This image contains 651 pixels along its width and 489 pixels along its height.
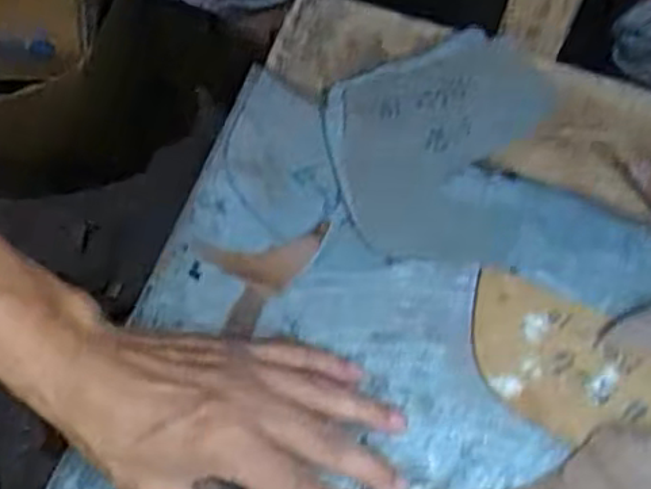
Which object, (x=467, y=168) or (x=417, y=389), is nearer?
(x=417, y=389)

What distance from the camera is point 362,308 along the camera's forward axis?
43.0cm

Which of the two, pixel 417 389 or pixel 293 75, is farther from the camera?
pixel 293 75

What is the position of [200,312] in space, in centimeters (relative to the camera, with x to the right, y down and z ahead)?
(-6.4, 3.5, 42.0)

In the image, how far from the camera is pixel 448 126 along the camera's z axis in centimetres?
46.7

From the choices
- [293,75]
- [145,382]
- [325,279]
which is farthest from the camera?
[293,75]

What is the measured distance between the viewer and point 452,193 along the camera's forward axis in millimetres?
457

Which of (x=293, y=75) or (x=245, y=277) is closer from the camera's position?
(x=245, y=277)

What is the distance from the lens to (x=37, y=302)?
346mm

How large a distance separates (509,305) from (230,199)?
15.8 cm

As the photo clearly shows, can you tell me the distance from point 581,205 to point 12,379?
0.31 m

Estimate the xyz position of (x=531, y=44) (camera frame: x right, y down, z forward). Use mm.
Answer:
(120, -117, 502)

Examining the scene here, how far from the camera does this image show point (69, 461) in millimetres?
385

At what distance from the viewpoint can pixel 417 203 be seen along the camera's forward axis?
0.45 metres

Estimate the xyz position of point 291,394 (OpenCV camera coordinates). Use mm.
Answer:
(-15, 69, 373)

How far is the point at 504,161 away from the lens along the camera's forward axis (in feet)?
1.52

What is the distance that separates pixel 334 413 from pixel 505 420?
8.9 centimetres

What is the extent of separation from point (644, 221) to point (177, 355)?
0.864 ft

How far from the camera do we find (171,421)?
0.34m

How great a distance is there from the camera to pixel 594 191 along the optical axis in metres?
0.47

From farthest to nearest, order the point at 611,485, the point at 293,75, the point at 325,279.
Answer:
1. the point at 293,75
2. the point at 325,279
3. the point at 611,485

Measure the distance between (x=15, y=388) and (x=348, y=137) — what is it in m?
0.22

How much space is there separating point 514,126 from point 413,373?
0.504 ft
